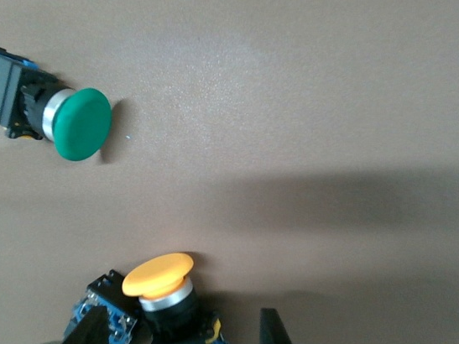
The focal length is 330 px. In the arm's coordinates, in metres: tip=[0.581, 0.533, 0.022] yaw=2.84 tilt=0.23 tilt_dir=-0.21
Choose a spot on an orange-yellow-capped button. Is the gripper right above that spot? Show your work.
Orange-yellow-capped button: at (158, 276)
Where the gripper would land: (186, 320)
Gap right in the image: about -0.012 m
Gap up in the image: about 0.025 m
Image right, in the arm's axes = (cos(yaw), sin(yaw)) = (cos(2.84), sin(2.84)) = (-0.955, 0.297)
Image up, in the arm's axes = (-sin(yaw), cos(yaw)) = (-0.297, -0.955)
Move = gap right * image right + gap up * image up = -0.012 * (-0.955, 0.297) + 0.025 * (-0.297, -0.955) = (0.004, -0.027) m
New position = tip + move = (0.581, 0.533) + (0.004, -0.027) = (0.585, 0.506) m
Length of the move = sqrt(0.004^2 + (-0.027)^2) = 0.027 m
Lined up (within 0.02 m)? 0.027 >= 0.02, so no
